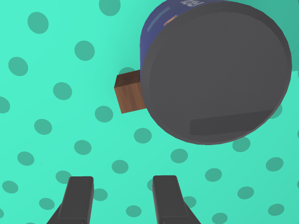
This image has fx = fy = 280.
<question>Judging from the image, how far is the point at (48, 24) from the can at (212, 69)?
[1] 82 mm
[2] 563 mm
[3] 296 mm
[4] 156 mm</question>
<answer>[4] 156 mm</answer>
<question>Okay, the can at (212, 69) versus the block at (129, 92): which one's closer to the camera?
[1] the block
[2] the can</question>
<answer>[2] the can</answer>
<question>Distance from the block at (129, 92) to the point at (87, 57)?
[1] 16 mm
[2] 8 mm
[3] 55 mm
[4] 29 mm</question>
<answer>[3] 55 mm</answer>
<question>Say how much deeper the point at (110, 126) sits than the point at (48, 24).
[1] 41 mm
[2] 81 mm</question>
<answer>[1] 41 mm</answer>
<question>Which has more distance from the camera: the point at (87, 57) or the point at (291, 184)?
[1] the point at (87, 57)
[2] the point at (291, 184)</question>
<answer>[2] the point at (291, 184)</answer>
